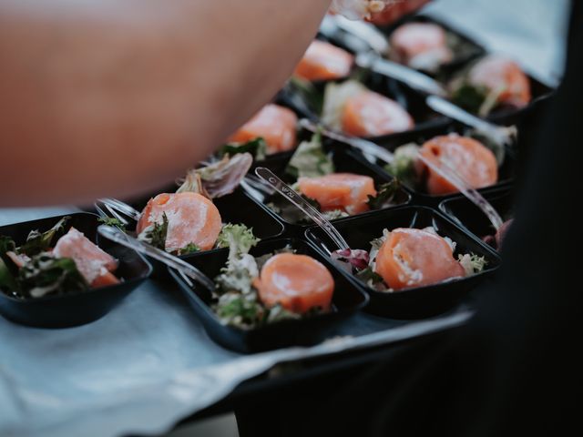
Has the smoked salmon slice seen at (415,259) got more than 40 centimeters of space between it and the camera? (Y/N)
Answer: Y
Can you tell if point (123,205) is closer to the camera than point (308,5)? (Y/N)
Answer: N
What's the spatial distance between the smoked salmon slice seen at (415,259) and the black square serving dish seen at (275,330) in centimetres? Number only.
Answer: 10.7
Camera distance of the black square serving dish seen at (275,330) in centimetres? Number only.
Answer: 63.3
